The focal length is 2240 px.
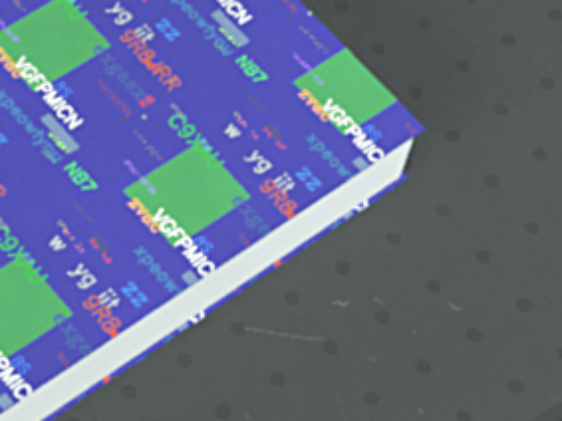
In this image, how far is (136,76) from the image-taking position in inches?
24.99

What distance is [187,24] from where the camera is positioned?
2.121 feet

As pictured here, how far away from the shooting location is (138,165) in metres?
0.619

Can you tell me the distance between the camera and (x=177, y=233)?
0.610 meters
